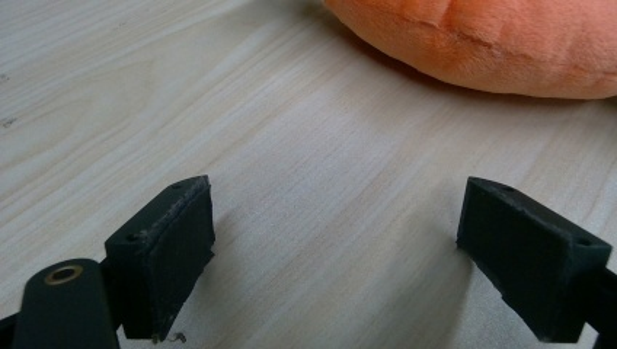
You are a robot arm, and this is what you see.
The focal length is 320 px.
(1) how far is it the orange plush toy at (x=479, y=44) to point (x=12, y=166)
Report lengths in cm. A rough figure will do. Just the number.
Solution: 17
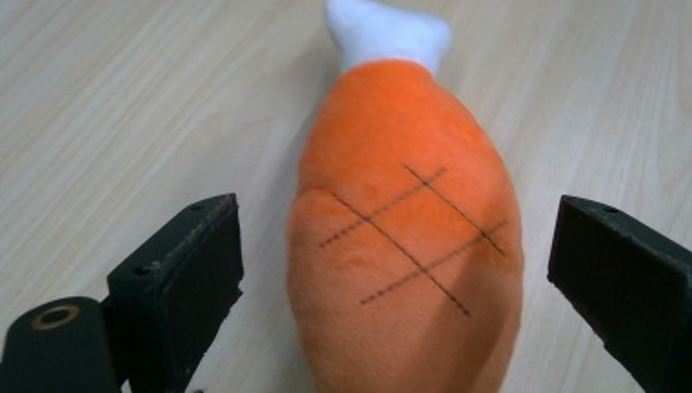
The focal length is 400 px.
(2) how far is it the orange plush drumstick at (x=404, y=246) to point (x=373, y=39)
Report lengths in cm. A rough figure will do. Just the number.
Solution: 8
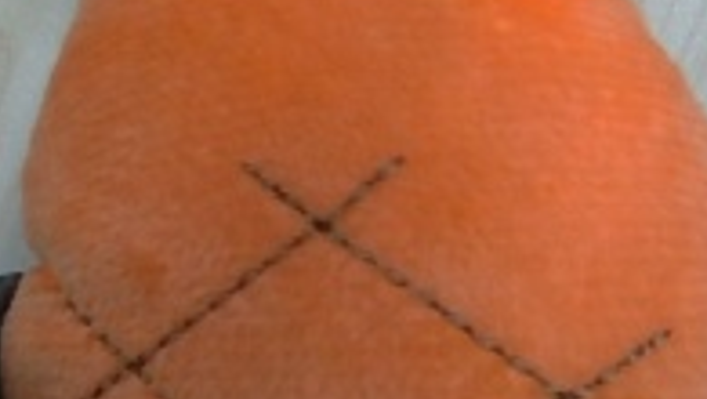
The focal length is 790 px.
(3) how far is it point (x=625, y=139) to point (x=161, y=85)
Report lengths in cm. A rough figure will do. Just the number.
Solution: 4
